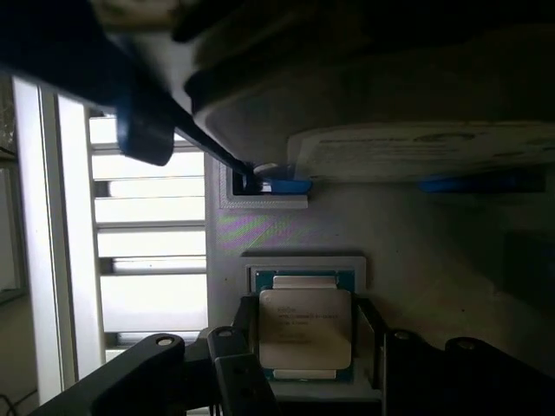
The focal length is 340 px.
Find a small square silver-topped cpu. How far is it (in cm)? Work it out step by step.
Pixel: (305, 324)
Opposite edges: (305, 289), (305, 369)
Span in pixels = 369 − 289 = 80 px
Physical span ≈ 3.6 cm
Distance = focal length × physical span ÷ span in pixels = 340 × 3.6 ÷ 80 = 15.3 cm
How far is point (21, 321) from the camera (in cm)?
104.8
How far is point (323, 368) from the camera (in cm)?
15.0
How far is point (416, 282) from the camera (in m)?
0.16
